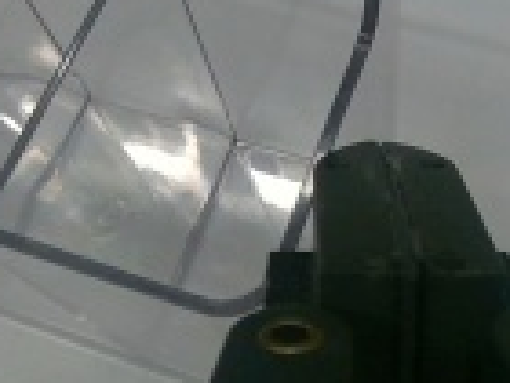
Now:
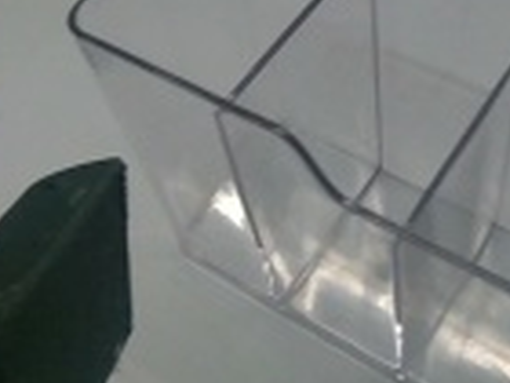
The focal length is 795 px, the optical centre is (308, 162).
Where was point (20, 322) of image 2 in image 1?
on the gripper
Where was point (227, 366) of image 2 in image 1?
out of view
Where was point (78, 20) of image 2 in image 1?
out of view
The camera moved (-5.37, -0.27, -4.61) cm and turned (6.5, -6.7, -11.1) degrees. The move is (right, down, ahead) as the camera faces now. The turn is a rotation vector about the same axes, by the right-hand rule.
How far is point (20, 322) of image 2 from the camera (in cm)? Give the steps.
Match in image 1: it moves with the camera, so can't triangulate
Estimated depth: about 7.0 cm
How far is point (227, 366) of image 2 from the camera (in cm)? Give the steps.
Match in image 1: out of view, so can't triangulate
Estimated depth: about 23.1 cm
